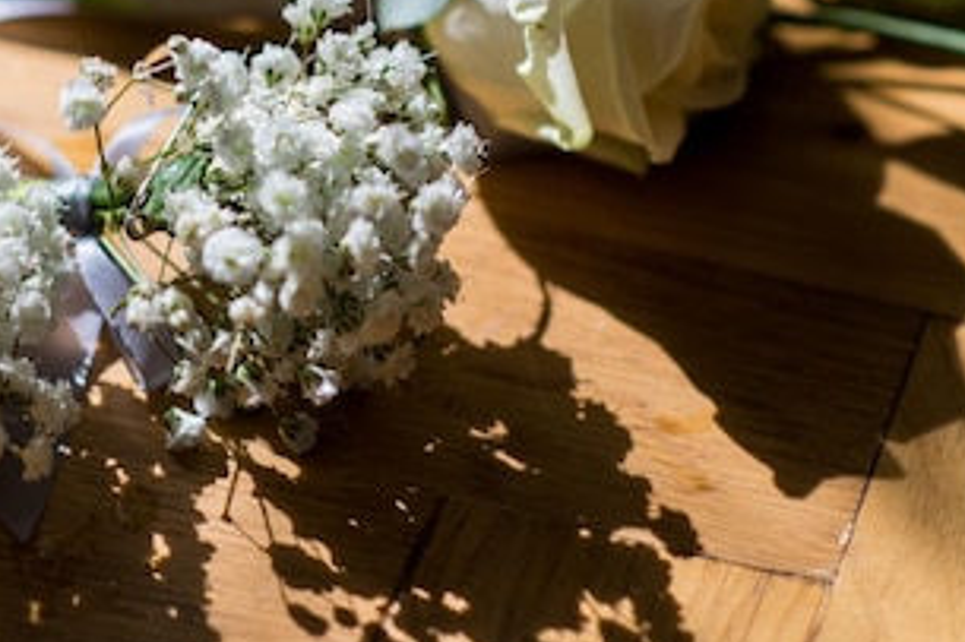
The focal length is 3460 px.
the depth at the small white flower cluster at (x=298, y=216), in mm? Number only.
425
